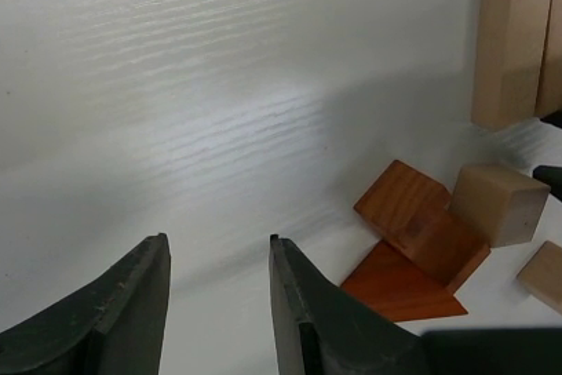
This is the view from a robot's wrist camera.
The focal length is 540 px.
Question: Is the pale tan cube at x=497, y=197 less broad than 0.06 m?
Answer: Yes

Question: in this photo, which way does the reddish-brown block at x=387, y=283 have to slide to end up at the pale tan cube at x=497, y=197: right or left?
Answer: right

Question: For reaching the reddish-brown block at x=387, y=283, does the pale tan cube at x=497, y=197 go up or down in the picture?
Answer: down

